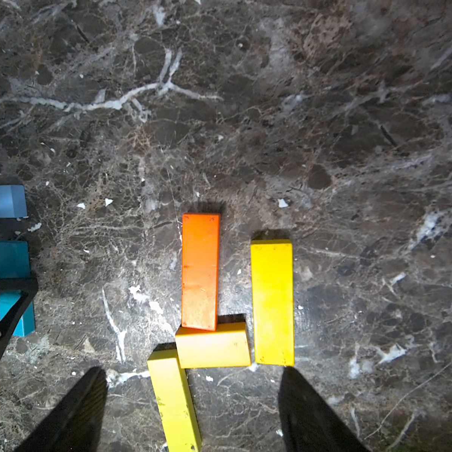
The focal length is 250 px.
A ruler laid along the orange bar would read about 8.9 cm.
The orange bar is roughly 3.0 cm across.
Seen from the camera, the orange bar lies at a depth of 20.3 cm.
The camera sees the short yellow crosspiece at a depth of 20.9 cm.
